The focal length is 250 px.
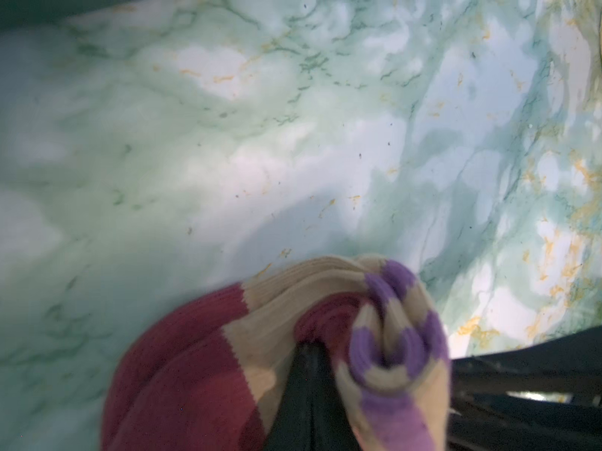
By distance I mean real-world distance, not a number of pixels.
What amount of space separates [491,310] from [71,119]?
0.712ft

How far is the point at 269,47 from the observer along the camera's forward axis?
0.296 feet

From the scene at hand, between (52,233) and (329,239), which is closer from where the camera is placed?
(52,233)

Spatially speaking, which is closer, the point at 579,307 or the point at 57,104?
the point at 57,104

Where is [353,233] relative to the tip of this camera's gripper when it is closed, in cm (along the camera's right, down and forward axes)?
(2.1, -4.2, 1.4)

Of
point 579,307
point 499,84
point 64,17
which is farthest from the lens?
point 579,307

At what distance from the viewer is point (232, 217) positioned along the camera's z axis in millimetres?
89

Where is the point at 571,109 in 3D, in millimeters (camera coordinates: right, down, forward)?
(219, -87, 191)

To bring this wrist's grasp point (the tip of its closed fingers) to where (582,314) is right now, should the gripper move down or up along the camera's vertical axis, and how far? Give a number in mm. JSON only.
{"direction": "down", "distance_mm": 28}

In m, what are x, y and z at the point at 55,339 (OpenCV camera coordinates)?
(-0.067, 0.029, 0.073)

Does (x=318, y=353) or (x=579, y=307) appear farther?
(x=579, y=307)

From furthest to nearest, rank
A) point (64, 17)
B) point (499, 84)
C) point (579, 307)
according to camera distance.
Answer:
1. point (579, 307)
2. point (499, 84)
3. point (64, 17)

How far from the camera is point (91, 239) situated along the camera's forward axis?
0.074 meters

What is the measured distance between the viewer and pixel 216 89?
0.084 m

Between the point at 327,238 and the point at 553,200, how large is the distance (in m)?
0.198

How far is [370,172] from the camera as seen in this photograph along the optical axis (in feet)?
0.369

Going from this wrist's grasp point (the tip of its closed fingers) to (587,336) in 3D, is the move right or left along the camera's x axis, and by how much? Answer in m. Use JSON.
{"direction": "right", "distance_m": 0.079}

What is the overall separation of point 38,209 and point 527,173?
0.814 feet

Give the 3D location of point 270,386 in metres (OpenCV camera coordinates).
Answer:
(-0.010, 0.052, 0.091)

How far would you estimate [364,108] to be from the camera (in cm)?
10.9

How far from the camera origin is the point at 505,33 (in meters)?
0.149

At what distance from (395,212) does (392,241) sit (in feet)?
0.043

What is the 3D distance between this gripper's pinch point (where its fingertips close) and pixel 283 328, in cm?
1.5

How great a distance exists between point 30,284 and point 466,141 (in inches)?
7.45

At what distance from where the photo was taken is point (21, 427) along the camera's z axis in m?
0.072

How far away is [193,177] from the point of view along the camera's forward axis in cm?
8.3
